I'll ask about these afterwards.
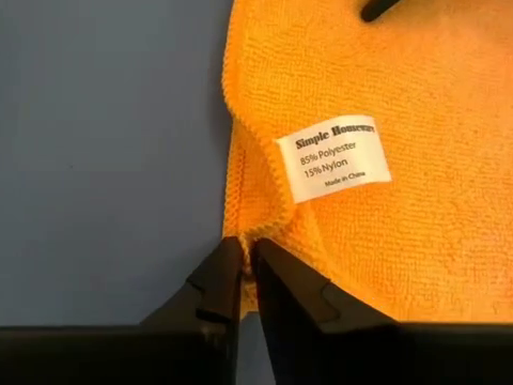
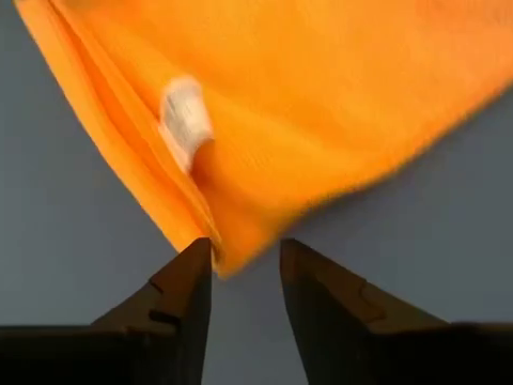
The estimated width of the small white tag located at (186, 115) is 20 mm.
